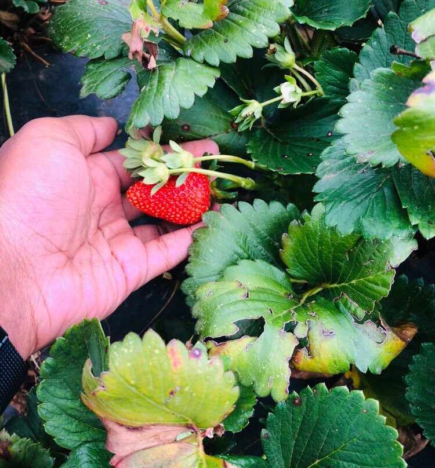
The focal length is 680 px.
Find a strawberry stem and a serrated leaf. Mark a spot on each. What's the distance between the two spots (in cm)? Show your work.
Strawberry stem: at (218, 174), depth ≈ 30.7 cm
Serrated leaf: at (305, 307), depth ≈ 29.1 cm
Difference across the image ≈ 7.0 cm
Depth difference = 30.7 - 29.1 = 1.6 cm
Total distance = √(difference across the image² + depth difference²) = √(7.0² + 1.6²) = 7.2 cm
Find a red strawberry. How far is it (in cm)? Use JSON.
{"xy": [173, 199], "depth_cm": 31.3}
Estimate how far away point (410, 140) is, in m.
0.23
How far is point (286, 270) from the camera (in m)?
0.31
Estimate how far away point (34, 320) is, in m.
0.31
